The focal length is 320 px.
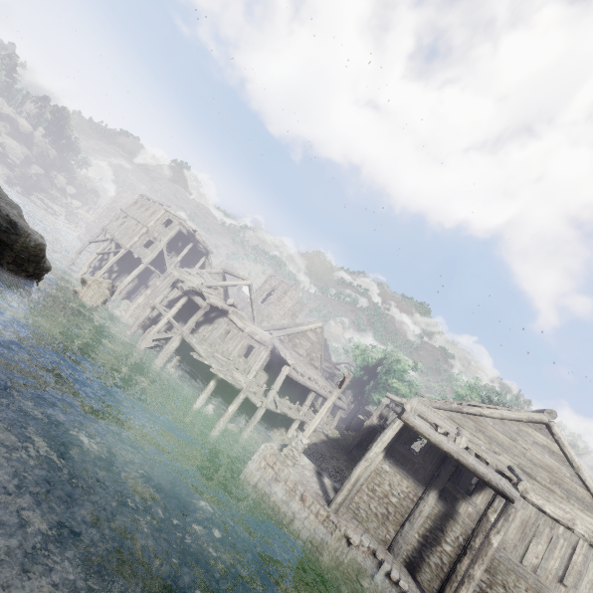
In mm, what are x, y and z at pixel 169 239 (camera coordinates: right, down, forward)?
(-13021, -5859, 32902)

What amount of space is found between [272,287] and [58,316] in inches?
1120

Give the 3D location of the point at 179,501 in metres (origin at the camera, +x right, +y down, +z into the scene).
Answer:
(-3.40, 6.00, 9.42)

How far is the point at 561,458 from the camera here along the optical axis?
41.9 ft

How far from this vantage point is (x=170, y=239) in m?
33.0

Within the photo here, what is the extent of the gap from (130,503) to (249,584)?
143 inches

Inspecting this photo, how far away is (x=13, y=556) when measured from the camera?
5.09 meters

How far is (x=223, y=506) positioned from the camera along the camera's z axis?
10.7 metres

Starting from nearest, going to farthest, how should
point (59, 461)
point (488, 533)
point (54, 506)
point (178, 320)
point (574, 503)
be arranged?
point (54, 506) < point (59, 461) < point (488, 533) < point (574, 503) < point (178, 320)

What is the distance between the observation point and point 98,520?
22.5 ft

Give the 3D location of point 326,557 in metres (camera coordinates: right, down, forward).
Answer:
(1.10, 9.35, 11.48)

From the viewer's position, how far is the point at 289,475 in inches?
511

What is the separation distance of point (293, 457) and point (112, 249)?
2860 centimetres

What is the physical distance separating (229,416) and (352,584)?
8.49m

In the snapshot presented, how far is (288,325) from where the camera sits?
80.4 ft

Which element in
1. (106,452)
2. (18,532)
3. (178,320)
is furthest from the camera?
(178,320)

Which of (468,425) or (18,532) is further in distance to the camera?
(468,425)

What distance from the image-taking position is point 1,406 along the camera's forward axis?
7.90 meters

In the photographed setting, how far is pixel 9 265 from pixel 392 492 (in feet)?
65.9

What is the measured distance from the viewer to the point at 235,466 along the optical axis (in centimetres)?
1422

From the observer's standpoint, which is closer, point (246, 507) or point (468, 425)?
point (246, 507)

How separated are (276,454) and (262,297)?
3060cm

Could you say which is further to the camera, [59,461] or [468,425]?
[468,425]
